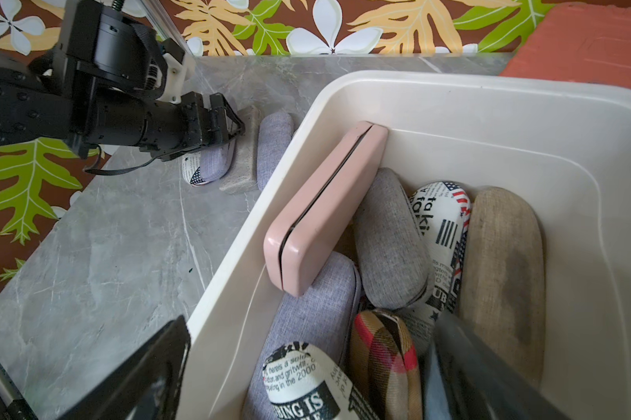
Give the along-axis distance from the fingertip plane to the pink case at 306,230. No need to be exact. The approach depth from the fingertips to the pink case at 306,230 is about 8cm.
